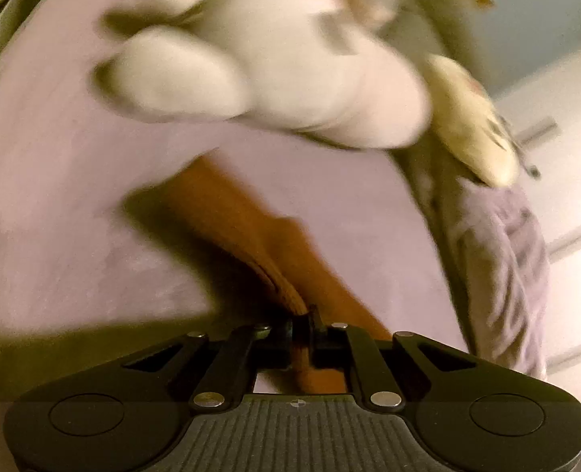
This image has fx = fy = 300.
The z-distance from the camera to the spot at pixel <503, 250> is 44.3 centimetres.
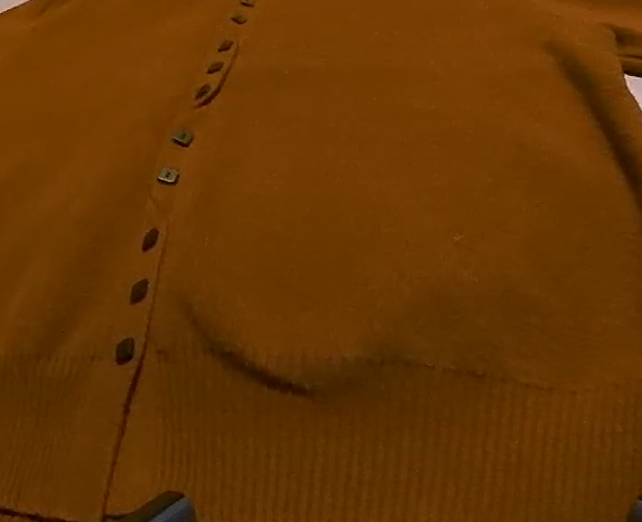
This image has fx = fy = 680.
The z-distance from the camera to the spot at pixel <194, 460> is 24.6 centimetres.
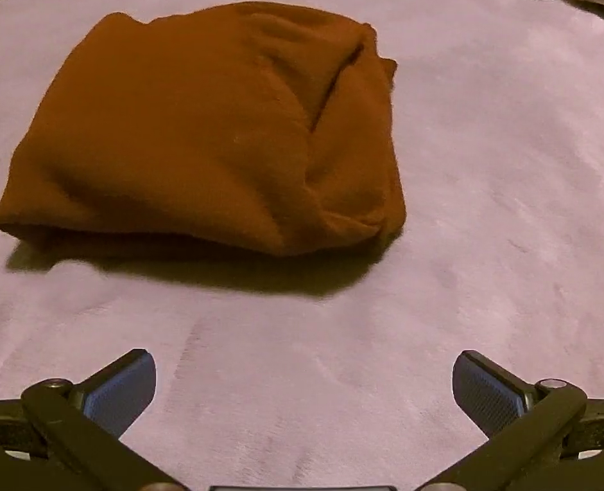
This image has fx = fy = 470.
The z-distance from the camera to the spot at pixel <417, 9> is 46.1 centimetres.
